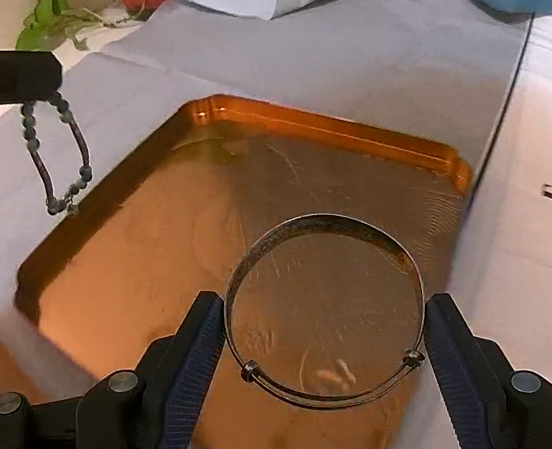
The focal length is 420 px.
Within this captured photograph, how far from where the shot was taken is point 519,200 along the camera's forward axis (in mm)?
274

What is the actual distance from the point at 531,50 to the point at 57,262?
57.4 cm

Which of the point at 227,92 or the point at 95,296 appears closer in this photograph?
the point at 95,296

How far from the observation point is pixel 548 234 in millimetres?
251

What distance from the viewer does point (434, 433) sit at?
180 mm

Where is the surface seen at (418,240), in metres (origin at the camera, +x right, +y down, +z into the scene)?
(0.092, 0.011, 0.261)

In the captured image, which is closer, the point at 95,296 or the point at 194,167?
the point at 95,296

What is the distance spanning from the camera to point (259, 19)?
1.715ft

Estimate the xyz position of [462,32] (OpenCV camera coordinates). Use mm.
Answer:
(243, -253, 470)

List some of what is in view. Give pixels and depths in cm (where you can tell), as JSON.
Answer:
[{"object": "copper tray", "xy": [321, 125], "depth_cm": 33.5}, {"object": "thin silver bangle", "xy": [267, 251]}, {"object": "white printed runner", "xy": [545, 272], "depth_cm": 23.1}]

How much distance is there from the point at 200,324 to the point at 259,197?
0.206 meters

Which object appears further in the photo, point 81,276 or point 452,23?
point 452,23

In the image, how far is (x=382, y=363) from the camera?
0.192 meters

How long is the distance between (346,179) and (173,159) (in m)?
0.142

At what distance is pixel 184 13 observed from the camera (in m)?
0.568

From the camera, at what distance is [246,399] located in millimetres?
206

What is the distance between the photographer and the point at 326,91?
0.387 m

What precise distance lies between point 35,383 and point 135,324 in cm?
7.9
